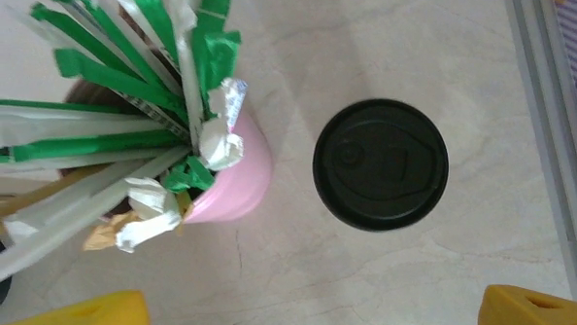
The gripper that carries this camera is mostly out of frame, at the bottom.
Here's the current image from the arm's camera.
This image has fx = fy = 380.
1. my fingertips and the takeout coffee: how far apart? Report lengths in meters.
0.159
